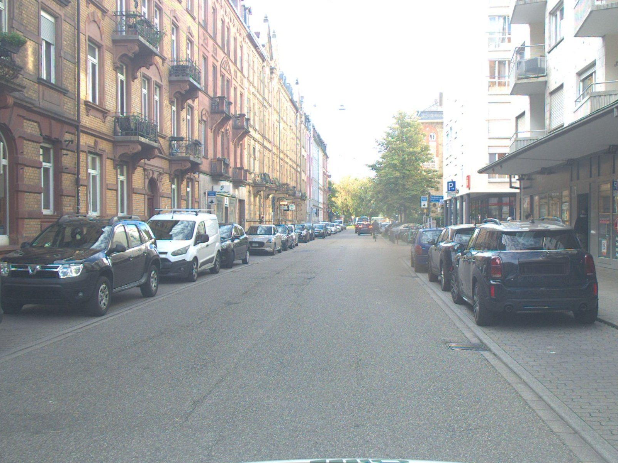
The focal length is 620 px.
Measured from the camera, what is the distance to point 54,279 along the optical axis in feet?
33.7

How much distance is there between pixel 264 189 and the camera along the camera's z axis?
51.3 m

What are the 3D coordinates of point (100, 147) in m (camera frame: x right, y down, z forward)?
(-7.27, -2.80, 21.94)

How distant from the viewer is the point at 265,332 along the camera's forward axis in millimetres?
8698

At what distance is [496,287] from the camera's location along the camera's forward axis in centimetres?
920

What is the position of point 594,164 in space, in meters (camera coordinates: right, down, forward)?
(8.91, -1.98, 19.21)

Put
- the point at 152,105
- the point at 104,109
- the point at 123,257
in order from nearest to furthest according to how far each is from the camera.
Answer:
the point at 123,257 < the point at 104,109 < the point at 152,105

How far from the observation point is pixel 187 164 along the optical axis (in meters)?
29.7

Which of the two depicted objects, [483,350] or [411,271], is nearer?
[483,350]

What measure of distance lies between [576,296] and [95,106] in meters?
17.5

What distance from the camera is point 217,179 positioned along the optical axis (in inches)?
1500

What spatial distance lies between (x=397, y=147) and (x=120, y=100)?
42.0 meters

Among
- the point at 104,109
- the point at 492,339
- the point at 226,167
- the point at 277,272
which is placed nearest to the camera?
the point at 492,339

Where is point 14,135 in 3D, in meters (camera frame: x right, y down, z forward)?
(-7.78, -2.42, 16.68)

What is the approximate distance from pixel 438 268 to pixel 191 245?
6.55 metres

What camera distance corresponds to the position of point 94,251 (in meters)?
10.7

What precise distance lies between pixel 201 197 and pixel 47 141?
16.3 m

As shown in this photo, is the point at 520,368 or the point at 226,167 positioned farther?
the point at 226,167

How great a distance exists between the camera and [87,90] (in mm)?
21153

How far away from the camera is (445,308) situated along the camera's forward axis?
1167cm

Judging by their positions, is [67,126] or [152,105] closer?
[67,126]

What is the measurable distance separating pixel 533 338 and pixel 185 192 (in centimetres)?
2584

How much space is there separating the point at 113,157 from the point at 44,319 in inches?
539
